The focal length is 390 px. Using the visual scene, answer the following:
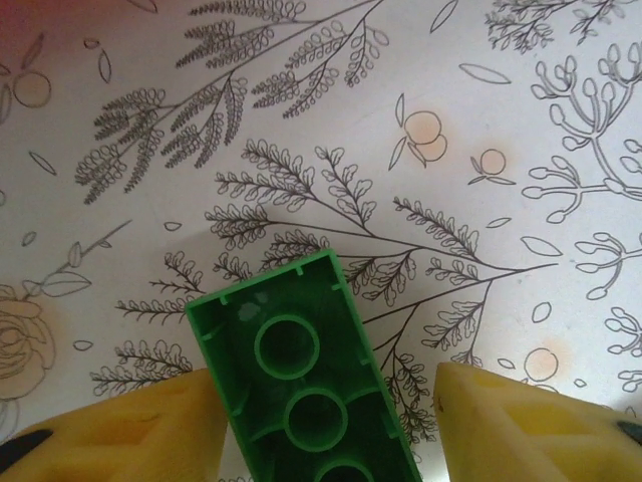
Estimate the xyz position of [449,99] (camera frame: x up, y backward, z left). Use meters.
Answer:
(0.037, -0.101, -0.033)

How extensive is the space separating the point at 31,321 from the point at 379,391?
0.088m

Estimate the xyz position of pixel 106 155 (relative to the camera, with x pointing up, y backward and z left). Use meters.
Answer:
(0.022, -0.098, 0.055)

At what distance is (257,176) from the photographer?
100 mm

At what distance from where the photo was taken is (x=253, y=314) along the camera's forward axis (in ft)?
0.296

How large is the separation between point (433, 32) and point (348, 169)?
0.042m

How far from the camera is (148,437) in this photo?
6.2 cm

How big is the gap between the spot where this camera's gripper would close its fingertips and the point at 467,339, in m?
0.038

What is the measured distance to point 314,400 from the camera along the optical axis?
0.291 feet

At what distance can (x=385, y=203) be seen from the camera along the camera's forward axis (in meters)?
0.101

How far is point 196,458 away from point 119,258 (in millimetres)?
53

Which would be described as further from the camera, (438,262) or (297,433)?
(438,262)

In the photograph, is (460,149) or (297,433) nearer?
(297,433)

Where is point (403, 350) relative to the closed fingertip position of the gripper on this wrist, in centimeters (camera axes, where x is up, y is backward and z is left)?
(0.6, -0.7, -1.9)

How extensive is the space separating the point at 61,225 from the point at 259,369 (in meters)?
0.062

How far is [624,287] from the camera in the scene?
0.338ft

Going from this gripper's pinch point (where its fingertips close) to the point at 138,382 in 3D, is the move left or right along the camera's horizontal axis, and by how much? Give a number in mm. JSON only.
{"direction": "left", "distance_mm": 49}

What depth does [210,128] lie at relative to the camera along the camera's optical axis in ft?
0.325

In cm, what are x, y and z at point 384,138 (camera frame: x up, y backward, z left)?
(2.7, -10.1, -1.6)

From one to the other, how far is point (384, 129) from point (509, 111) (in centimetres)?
3.3

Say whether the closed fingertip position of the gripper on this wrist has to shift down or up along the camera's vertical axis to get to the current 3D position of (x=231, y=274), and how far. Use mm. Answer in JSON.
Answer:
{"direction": "up", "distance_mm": 26}

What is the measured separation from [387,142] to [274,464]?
3.17 inches

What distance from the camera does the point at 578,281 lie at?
10.3 cm

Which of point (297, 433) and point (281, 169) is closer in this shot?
point (297, 433)

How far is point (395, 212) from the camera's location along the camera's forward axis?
10.1 centimetres
